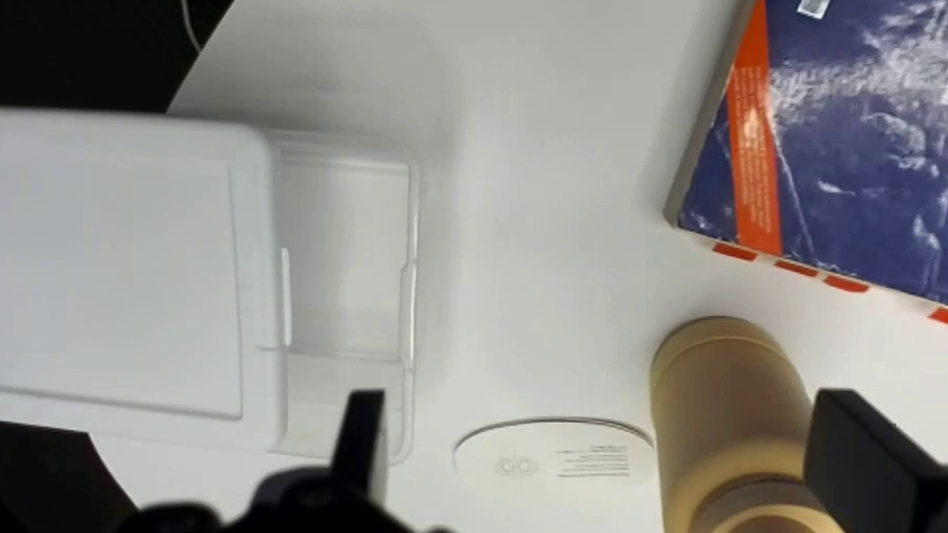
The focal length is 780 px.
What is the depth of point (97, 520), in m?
1.698
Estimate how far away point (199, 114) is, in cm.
56.8
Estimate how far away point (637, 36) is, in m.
0.504
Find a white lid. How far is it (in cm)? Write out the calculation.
Position in the image: (54, 275)
Edges: (29, 423), (44, 111)
Apparent size = √((44 - 29)² + (423 - 111)²) = 312 px
True size ≈ 19.9 cm
Depth = focal length · true size / apparent size = 780 · 19.9 / 312 = 49.7 cm
